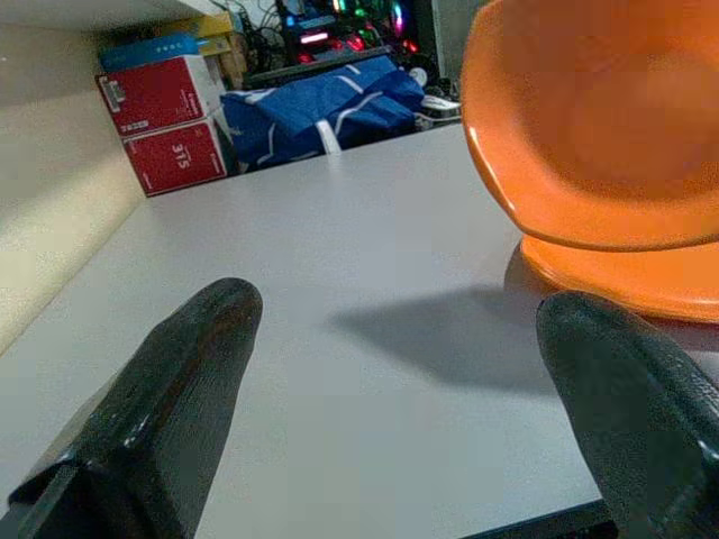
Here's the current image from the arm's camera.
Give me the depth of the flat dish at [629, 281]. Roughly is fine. 27 centimeters
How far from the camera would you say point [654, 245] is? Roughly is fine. 21 centimeters
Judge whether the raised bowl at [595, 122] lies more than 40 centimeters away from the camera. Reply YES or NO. NO
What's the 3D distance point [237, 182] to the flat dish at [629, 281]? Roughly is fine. 62 centimeters
